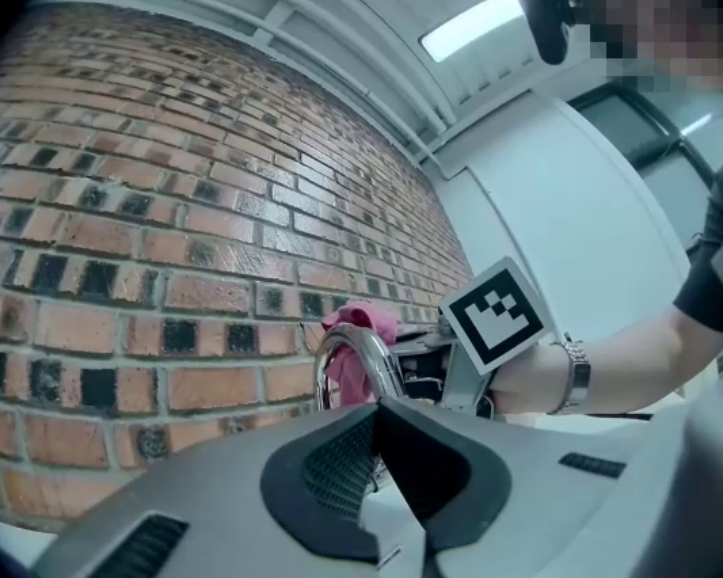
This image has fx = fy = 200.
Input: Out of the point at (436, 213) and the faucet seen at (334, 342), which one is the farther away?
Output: point at (436, 213)
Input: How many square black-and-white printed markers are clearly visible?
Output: One
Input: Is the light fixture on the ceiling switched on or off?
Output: Switched on
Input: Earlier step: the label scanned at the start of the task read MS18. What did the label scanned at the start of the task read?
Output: The label read MS18.
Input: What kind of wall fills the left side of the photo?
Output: It is a brick wall with reddish-orange and dark bricks.
